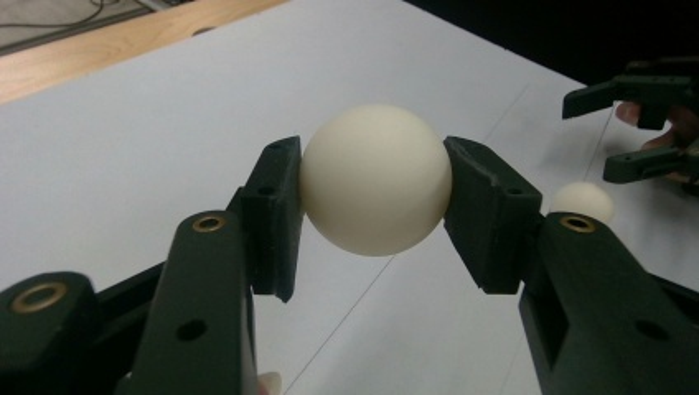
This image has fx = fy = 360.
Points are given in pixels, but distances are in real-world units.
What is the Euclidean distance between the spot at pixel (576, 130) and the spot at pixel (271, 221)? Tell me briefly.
About 40.1 centimeters, straight-line.
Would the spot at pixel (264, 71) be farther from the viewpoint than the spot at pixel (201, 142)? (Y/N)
Y
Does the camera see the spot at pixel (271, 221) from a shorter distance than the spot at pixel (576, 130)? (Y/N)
Y
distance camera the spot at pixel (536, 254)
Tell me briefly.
Close to 7.7 centimeters.
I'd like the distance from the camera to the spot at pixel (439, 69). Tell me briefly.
Maybe 41.0 centimeters.
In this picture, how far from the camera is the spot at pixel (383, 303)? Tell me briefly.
Around 21.7 centimeters.
